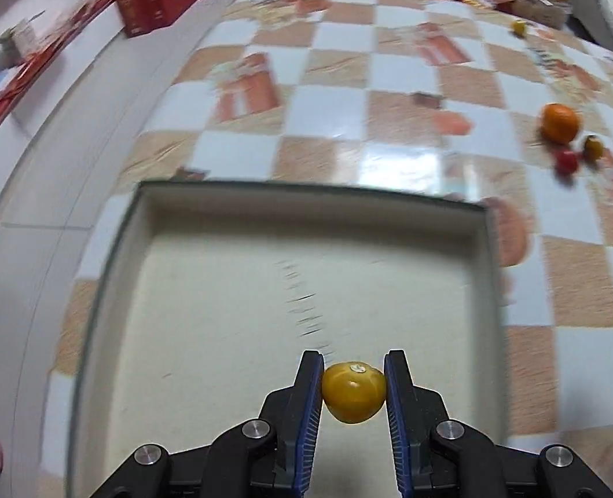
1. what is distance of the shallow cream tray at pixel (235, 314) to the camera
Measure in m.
About 0.193 metres.
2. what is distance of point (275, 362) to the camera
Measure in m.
About 0.179 metres.
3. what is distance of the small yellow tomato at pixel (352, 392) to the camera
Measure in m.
About 0.104 metres.
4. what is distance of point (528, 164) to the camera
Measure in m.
About 0.237 metres.
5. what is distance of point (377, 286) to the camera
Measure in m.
About 0.195 metres.
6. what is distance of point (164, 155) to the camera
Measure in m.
About 0.258 metres.
